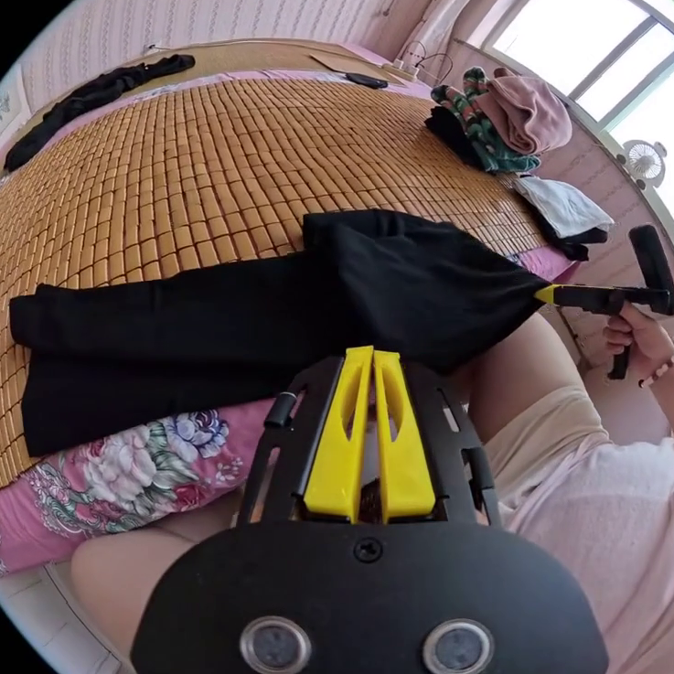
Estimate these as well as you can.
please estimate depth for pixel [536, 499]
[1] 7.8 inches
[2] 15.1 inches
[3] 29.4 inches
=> 1
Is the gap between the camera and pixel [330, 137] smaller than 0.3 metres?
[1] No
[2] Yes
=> 1
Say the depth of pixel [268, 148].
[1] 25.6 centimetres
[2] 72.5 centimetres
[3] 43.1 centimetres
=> 3
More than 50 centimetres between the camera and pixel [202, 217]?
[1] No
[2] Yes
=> 1
